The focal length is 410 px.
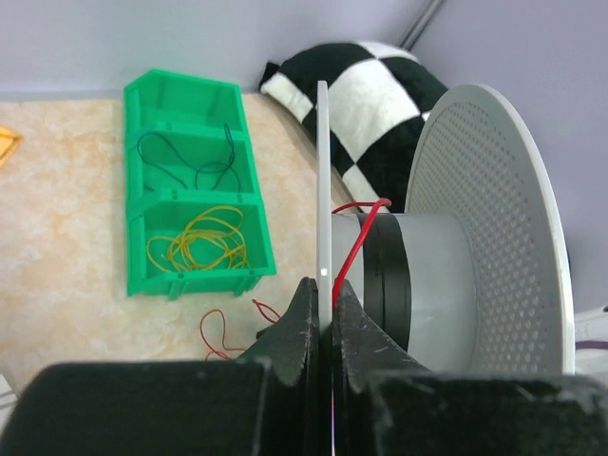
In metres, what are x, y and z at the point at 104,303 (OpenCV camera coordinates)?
(-0.249, 0.094, 0.526)

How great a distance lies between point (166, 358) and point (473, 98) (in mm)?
489

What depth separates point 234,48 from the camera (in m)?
0.775

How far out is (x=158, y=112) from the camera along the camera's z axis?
0.706 metres

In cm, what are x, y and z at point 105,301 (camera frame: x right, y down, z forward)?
(-24.8, 9.2, 52.8)

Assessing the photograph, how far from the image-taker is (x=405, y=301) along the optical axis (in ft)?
0.524

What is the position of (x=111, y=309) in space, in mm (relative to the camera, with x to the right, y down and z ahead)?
(-240, 102, 525)

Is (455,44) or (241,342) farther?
(455,44)

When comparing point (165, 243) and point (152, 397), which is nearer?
point (152, 397)

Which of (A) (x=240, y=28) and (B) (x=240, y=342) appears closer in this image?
(B) (x=240, y=342)

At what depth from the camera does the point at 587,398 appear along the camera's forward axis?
0.101 feet

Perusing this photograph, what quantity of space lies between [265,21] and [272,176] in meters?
0.285

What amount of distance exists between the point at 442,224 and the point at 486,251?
0.029 metres

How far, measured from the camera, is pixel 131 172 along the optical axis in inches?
23.41

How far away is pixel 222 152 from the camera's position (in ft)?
2.175

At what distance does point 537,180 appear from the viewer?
0.117 meters

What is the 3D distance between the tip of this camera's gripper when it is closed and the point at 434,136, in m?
0.096

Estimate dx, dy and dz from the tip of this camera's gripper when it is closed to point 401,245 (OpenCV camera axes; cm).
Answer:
(3.2, -1.2, 2.1)

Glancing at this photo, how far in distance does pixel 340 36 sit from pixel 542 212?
86.3 cm

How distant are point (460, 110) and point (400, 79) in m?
0.611

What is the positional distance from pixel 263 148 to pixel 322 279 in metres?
0.686

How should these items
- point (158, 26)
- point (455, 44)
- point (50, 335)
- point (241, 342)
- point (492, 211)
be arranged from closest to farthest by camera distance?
point (492, 211)
point (50, 335)
point (241, 342)
point (158, 26)
point (455, 44)

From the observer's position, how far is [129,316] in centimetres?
52.9

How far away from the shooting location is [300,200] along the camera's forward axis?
0.744m

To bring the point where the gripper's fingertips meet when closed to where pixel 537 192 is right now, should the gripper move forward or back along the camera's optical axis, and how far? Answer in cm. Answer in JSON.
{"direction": "back", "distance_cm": 3.2}

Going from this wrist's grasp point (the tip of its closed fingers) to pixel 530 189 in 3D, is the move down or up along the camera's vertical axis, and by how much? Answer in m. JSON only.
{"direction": "up", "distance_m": 0.031}

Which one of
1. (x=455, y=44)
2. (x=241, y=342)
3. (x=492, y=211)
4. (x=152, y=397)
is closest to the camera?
(x=152, y=397)
